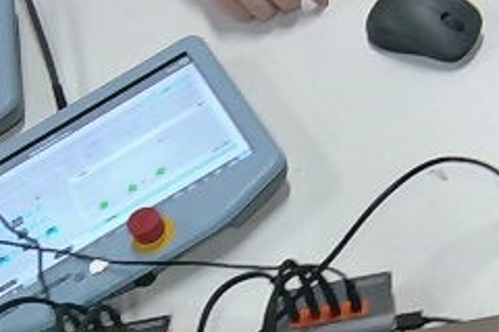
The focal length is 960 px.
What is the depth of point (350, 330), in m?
0.652
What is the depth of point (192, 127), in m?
0.820
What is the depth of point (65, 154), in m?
0.855
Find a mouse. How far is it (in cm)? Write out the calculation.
Pixel: (421, 17)
Edges: (370, 9), (479, 29)
Apparent size = √((479 − 370)² + (29 − 9)²) = 111 px
Physical size ≈ 9.6 cm
Depth = focal length × physical size / apparent size = 960 × 9.6 / 111 = 83.0 cm
